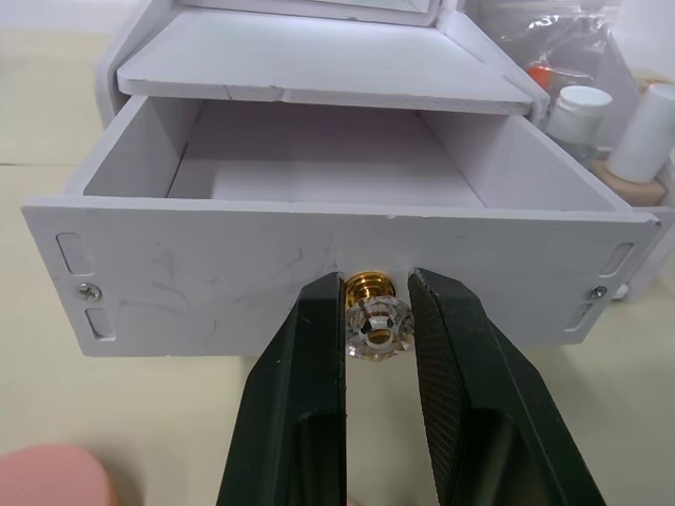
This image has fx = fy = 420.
So how far away from us is the spot at <74, 326> in this picture? Round it. Use a full sentence.
Answer:
The spot at <74, 326> has a depth from the camera of 10cm.
Next: the spot at <212, 82> or the spot at <437, 450>, which is closer to the camera? Use a full sentence.
Answer:
Between the spot at <212, 82> and the spot at <437, 450>, the one that comes first in depth is the spot at <437, 450>.
please estimate depth for the spot at <7, 450>
Round it. Use a full sentence.
Answer:
Relative to the camera, the spot at <7, 450> sits at a depth of 15cm.
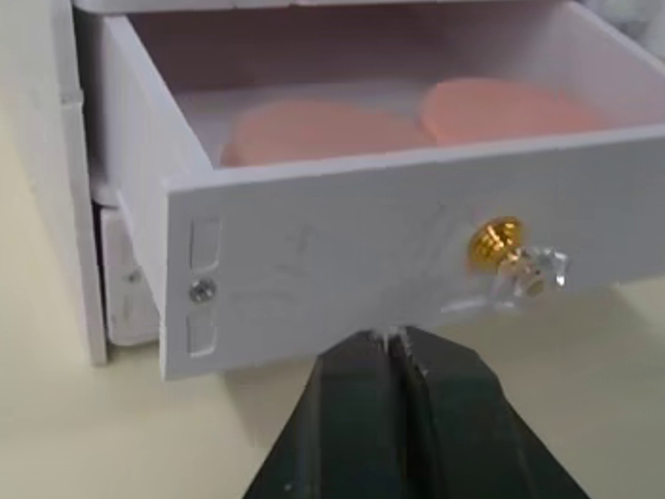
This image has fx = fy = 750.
So how far away from us is the spot at <314, 266> in this picture? Round it. Use a full sentence.
Answer:
The spot at <314, 266> has a depth from the camera of 14cm.
Next: the spot at <603, 276> or the spot at <546, 490>, which is closer to the camera? Use a full sentence.
Answer:
Between the spot at <603, 276> and the spot at <546, 490>, the one that comes first in depth is the spot at <546, 490>.
please estimate depth for the spot at <202, 160>
Round it. Use a full sentence.
Answer:
Relative to the camera, the spot at <202, 160> sits at a depth of 13cm.
